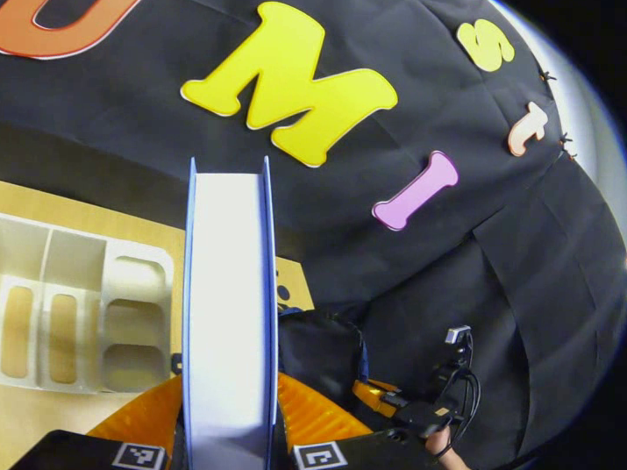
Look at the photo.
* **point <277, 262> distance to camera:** 34.5 inches
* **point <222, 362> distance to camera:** 3.9 inches
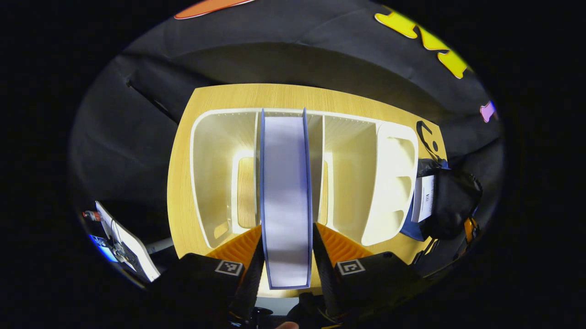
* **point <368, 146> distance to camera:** 7.6 inches
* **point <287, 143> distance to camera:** 4.7 inches
